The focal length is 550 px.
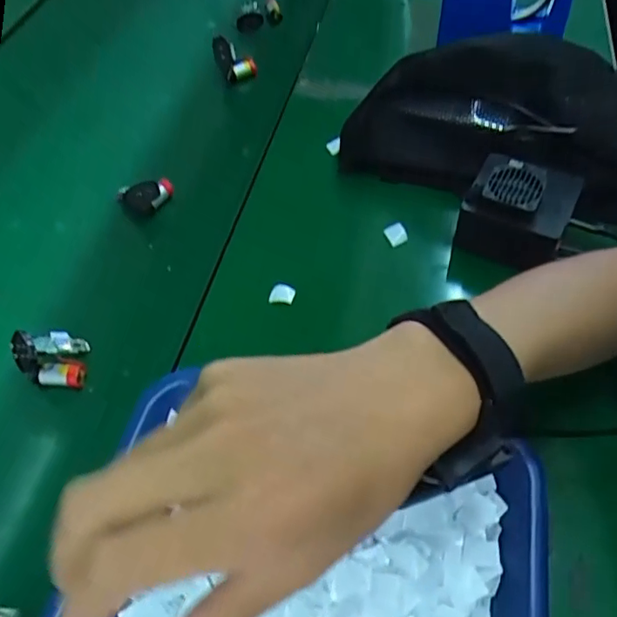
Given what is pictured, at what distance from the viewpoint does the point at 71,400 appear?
745mm

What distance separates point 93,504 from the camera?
0.169 metres

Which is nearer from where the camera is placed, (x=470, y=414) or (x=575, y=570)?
(x=470, y=414)

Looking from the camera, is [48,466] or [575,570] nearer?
[575,570]

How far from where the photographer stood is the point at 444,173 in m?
0.497

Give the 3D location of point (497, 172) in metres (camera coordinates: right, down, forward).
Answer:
(0.146, -0.105, 0.427)

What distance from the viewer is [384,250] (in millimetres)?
522

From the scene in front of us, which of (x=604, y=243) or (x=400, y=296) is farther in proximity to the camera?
(x=400, y=296)

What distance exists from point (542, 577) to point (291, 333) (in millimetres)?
394

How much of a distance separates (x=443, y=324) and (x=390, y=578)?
0.498 feet

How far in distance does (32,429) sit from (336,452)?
69.0 cm

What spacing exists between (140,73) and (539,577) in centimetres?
68.4

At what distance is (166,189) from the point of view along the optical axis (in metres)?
0.512

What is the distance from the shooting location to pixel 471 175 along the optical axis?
1.597 ft

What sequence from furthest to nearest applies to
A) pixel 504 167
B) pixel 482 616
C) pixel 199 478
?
pixel 504 167 → pixel 482 616 → pixel 199 478

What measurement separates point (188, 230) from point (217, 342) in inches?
5.88

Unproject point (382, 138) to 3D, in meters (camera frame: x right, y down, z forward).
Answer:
(0.069, -0.158, 0.513)

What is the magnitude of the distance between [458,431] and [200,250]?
0.466 m

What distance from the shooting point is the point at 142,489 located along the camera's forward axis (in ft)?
0.556

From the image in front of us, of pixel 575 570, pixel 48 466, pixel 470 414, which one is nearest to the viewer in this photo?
pixel 470 414

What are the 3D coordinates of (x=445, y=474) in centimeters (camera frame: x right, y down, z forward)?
(5.9, 7.1, 23.6)

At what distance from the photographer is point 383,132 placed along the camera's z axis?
0.512 metres

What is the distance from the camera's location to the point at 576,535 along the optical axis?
343 mm
